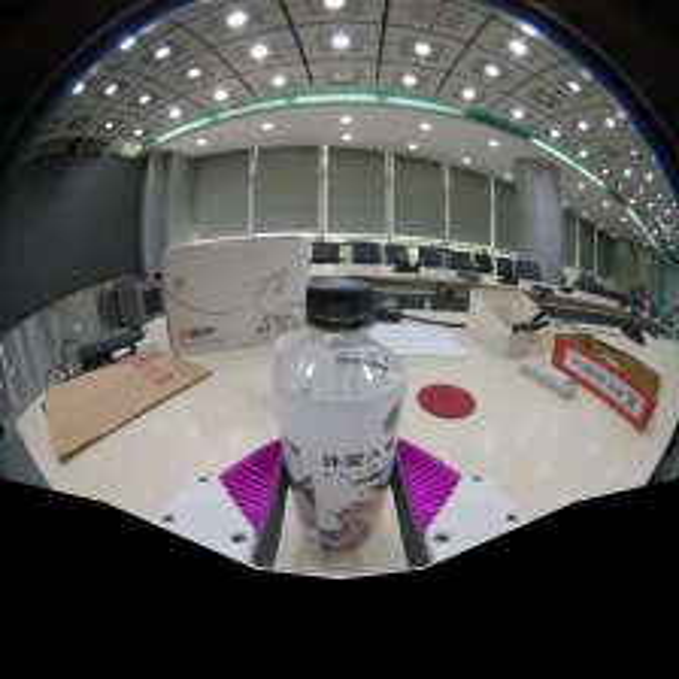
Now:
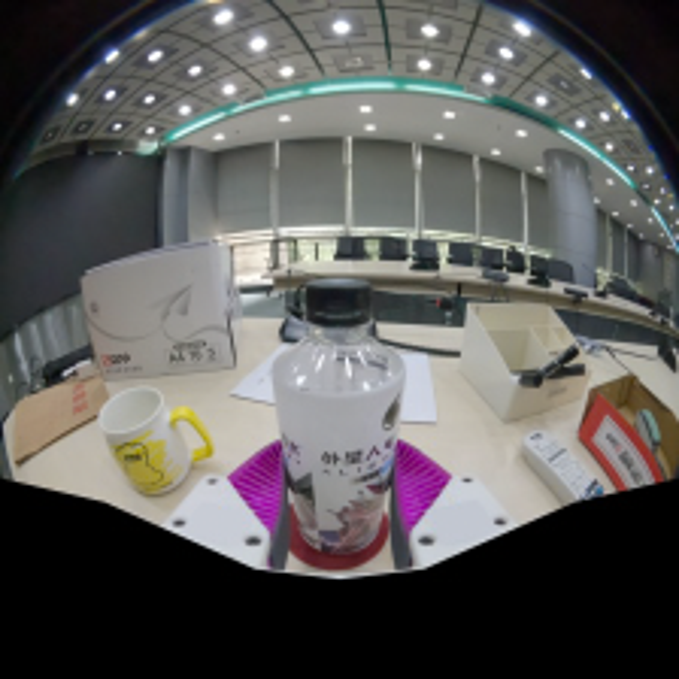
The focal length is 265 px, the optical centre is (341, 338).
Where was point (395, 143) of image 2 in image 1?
[369, 153]
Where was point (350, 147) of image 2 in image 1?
[325, 155]
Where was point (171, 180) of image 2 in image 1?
[153, 184]
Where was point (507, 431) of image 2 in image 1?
[508, 361]
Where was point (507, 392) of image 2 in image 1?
[504, 338]
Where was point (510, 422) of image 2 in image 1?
[508, 357]
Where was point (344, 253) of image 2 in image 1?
[318, 258]
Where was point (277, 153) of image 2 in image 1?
[255, 159]
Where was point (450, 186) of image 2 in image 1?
[420, 193]
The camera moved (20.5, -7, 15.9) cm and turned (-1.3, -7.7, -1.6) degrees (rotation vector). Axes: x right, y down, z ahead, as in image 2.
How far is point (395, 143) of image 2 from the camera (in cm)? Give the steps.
Match in image 1: (369, 153)
Lens distortion: too large to triangulate
Depth by eye ≈ 407.7 cm
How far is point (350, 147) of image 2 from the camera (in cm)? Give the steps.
Match in image 1: (325, 155)
Lens distortion: too large to triangulate
Depth by eye ≈ 408.9 cm
